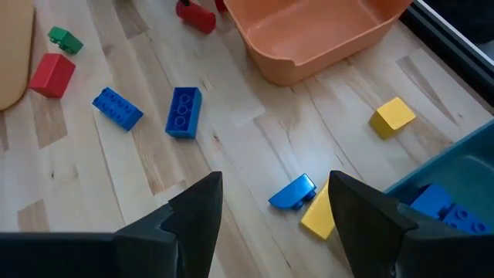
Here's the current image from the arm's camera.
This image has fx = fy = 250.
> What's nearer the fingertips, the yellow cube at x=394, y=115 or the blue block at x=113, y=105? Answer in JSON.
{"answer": "yellow cube"}
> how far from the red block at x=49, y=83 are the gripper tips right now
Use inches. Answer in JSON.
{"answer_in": 16.1}
